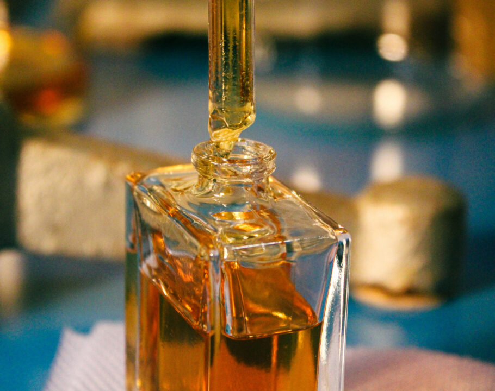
- Work out how far the spot at pixel [279, 330] is from the bottle neck near [235, 165]. Report lengths in millimeters. Return JSON.
- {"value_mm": 31}
- Between the spot at pixel [241, 95] and the spot at pixel [42, 326], which is further from where the shot was taken? Return JSON.
- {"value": "spot at pixel [42, 326]"}
- Tell me how far into the scene the bottle neck near [235, 165] sits, measured from the camera. Report lengths in millimeters. Return JSON.
- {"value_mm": 209}
- How far into the scene is the spot at pixel [279, 330], counting from the camera (millimeters)? Return JSON.
- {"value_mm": 208}
- What depth does the camera see the spot at pixel [169, 335] at (millimeters)? Return JSON.
- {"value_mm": 219}
- Tell me how far it is between the spot at pixel [42, 326] and the spot at pixel [241, 95]. Report lengths in millimeters. Return JSON.
- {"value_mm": 126}
